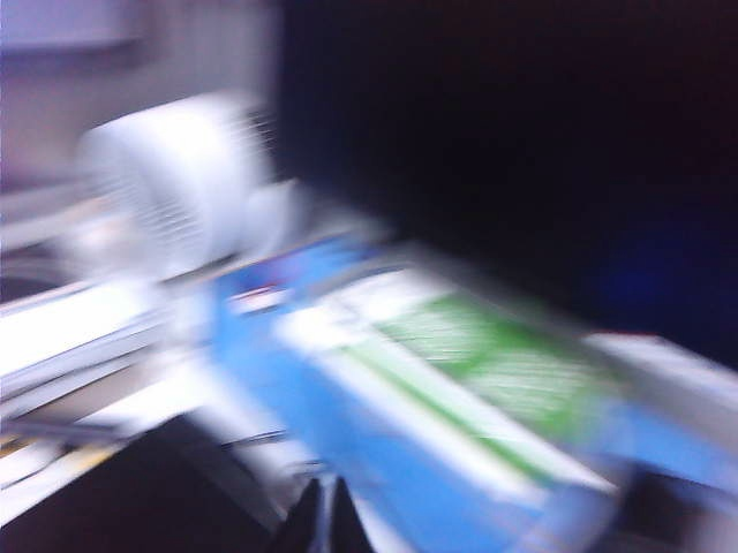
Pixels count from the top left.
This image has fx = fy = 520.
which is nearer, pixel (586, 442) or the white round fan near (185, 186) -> Pixel (586, 442).
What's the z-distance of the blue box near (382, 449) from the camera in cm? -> 41.7 centimetres.
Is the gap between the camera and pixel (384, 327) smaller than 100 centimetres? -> Yep.
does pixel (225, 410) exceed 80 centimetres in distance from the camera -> Nope.
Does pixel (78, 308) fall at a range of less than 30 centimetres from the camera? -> Nope.
